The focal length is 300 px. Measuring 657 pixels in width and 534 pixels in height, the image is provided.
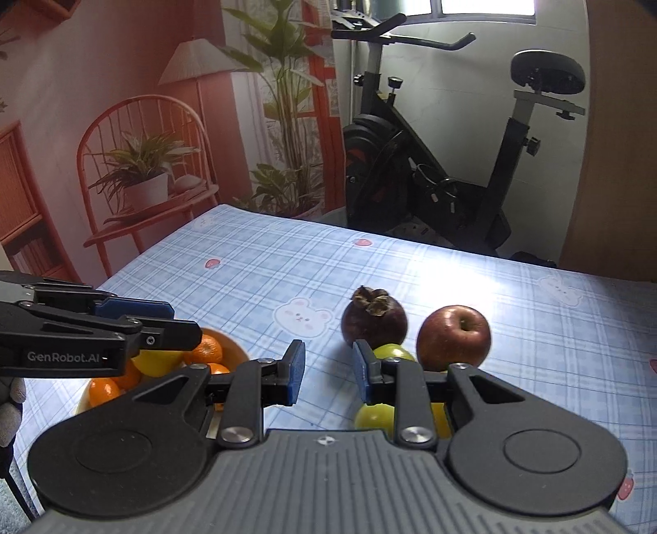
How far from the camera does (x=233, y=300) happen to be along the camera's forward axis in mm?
359

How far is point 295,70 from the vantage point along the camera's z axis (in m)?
0.858

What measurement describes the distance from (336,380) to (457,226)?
853mm

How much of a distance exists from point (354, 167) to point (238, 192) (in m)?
0.502

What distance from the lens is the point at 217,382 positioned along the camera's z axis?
0.085m

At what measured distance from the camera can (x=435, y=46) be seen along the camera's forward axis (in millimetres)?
869

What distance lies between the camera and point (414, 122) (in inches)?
47.66

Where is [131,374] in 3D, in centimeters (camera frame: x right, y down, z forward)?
(-18.1, 9.6, 24.1)

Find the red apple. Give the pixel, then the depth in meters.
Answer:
[454,337], 0.212 meters

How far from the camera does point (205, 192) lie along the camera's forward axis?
0.881 m

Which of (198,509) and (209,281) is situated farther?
(209,281)

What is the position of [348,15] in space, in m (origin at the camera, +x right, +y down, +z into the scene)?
(0.099, -0.986, 0.881)

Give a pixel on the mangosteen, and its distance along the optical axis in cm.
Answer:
(375, 318), 24.6 cm

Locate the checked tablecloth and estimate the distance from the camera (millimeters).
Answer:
[246,267], 413 millimeters

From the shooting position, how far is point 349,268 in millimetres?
390

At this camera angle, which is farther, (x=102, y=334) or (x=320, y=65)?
(x=320, y=65)

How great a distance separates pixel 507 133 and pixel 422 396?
2.828 ft

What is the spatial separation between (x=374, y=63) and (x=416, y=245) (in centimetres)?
86.8

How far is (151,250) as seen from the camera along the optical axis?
499mm

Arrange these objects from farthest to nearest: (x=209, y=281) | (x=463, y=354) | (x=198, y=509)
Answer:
(x=209, y=281) > (x=463, y=354) > (x=198, y=509)
